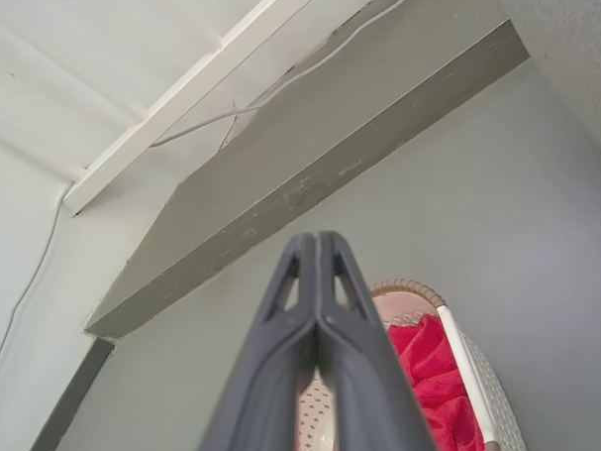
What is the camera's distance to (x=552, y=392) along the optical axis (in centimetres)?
42.9

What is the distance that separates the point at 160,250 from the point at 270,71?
1.406ft

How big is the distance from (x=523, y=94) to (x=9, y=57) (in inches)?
33.11

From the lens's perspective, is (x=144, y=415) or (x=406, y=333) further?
(x=144, y=415)

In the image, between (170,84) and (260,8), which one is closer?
(260,8)

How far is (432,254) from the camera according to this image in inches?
23.64

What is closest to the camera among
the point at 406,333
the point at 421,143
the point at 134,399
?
the point at 406,333

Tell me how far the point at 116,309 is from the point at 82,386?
0.197 m

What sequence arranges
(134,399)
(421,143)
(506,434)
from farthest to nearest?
(134,399)
(421,143)
(506,434)

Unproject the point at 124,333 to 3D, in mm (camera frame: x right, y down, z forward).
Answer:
(-368, 226, 1029)

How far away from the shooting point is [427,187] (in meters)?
0.659

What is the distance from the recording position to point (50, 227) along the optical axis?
3.056 feet

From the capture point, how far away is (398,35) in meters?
0.774

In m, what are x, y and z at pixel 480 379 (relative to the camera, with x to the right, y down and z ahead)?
(0.127, 0.108, 0.347)

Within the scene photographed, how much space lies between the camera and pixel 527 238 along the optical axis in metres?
0.522

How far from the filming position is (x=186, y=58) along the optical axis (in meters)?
0.982

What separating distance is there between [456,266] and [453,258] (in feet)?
0.039

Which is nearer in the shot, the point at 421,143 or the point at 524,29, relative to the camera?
the point at 524,29

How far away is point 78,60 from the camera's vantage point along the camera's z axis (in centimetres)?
74.7

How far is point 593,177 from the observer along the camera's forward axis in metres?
0.504

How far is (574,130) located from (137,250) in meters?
0.841

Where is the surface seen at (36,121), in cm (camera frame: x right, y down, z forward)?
(-48.0, -19.0, 87.4)

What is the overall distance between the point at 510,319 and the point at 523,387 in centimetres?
6.8
